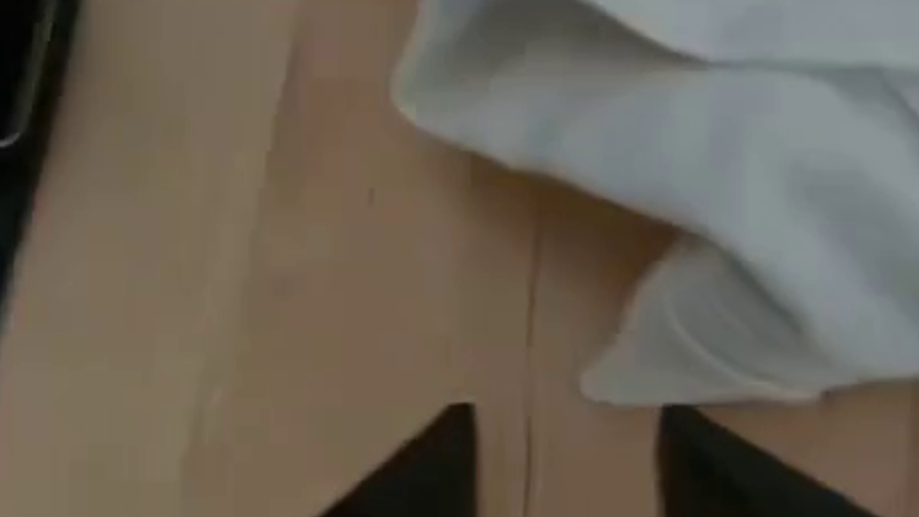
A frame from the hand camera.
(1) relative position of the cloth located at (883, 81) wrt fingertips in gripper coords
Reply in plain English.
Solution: Looks like 2.0 inches to the right, 1.9 inches up and 0.9 inches forward.
